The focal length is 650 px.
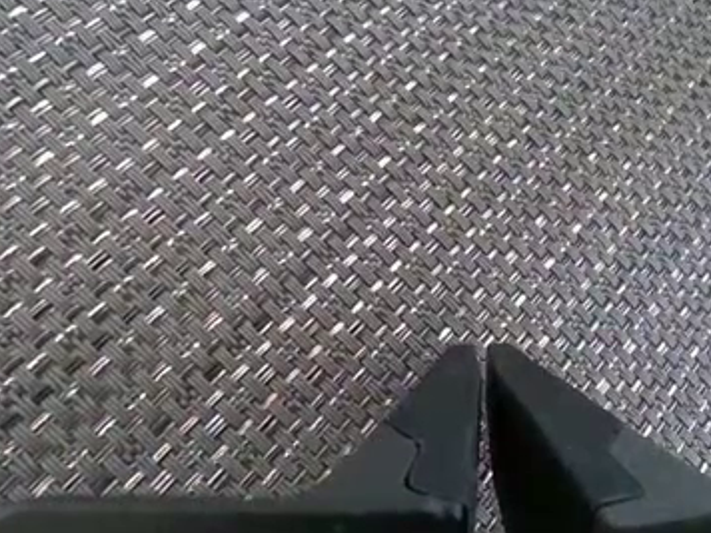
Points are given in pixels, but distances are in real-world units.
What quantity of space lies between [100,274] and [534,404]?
0.066 metres

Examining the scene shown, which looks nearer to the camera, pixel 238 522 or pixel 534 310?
pixel 238 522

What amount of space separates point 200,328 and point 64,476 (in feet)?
0.090

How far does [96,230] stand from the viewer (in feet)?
0.332

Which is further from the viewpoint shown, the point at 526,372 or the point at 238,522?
the point at 526,372

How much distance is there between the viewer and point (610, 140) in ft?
0.447

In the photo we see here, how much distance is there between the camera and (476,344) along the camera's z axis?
0.379 ft

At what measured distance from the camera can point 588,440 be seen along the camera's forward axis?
6.8cm

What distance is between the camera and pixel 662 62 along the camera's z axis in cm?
14.7

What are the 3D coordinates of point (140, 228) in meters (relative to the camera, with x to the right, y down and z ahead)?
(-0.033, -0.006, 0.103)

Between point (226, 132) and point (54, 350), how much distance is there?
4.3 cm

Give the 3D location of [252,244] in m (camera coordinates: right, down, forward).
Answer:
(-0.017, -0.004, 0.108)

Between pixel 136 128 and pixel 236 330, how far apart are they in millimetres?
36

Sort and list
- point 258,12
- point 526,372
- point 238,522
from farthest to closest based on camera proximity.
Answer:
point 258,12
point 526,372
point 238,522

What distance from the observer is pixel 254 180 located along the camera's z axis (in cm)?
11.0

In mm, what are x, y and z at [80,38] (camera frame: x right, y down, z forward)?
(-44, -37, 107)

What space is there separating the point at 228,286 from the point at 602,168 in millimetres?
82

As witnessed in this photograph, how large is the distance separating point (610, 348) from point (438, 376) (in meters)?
0.050

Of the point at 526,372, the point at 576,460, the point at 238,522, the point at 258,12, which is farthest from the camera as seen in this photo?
the point at 258,12

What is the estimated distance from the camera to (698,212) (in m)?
0.139

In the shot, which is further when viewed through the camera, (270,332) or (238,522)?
(270,332)

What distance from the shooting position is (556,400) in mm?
79

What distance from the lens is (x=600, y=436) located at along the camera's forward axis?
69mm
